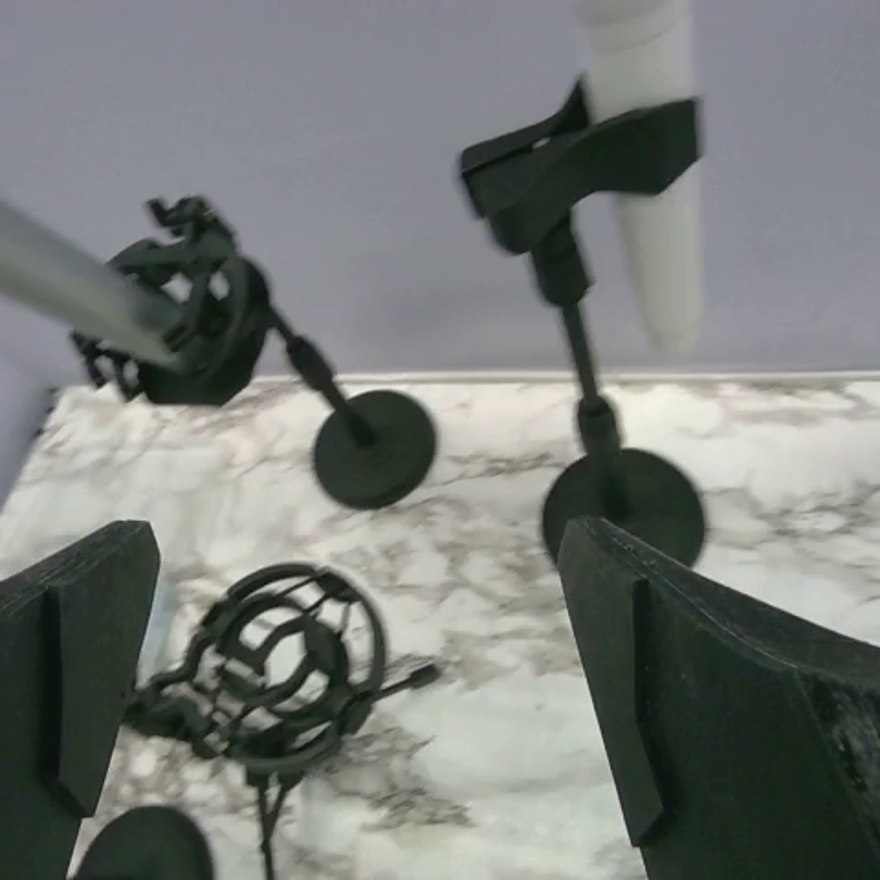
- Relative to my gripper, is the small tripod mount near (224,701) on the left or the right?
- To line up with the small tripod mount near (224,701), the gripper must shift left.
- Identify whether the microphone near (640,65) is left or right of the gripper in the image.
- To grasp the microphone near (640,65), the jaws have to slide right.
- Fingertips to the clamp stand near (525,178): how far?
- The Euclidean distance from the gripper fingertips to the clamp stand near (525,178) is 161 mm.
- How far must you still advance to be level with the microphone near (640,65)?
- The along-axis distance from the fingertips to the microphone near (640,65) works out to 155 mm.
